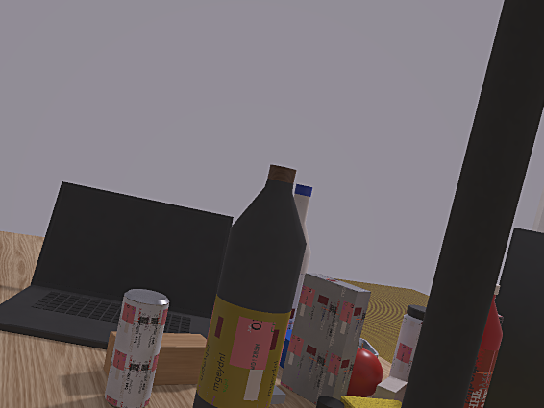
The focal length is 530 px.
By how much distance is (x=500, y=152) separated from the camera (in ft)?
0.83

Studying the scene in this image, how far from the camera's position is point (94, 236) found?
1021 mm

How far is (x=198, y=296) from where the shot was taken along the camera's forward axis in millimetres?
1019

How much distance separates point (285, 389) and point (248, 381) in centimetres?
22.7

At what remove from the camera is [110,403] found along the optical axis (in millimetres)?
585

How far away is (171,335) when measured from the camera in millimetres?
722

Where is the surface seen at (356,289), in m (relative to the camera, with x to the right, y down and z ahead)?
(0.115, 0.118, 0.723)

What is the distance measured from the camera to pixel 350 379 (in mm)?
764

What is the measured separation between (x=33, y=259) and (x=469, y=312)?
1.17 meters

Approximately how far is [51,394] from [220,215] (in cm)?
56.3

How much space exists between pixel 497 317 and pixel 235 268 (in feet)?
1.34

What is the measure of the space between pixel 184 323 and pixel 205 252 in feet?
0.56

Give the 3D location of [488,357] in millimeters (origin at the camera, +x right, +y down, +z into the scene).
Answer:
(298, 213, 731)

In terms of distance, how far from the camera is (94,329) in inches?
31.38

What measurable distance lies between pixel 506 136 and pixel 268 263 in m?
0.33

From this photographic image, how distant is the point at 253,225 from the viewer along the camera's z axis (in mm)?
562

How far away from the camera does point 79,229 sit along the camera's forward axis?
1020mm

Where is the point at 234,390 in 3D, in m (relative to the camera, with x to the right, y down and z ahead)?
(-0.040, 0.202, 0.557)
